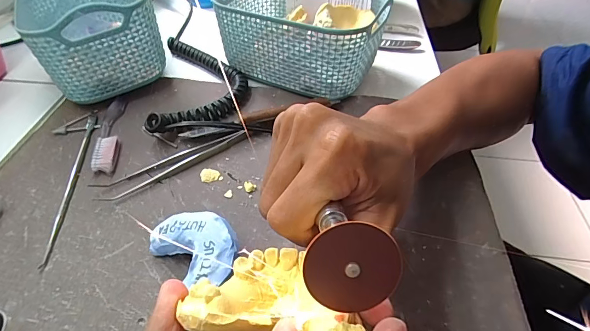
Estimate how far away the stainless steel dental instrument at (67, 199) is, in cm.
30.2
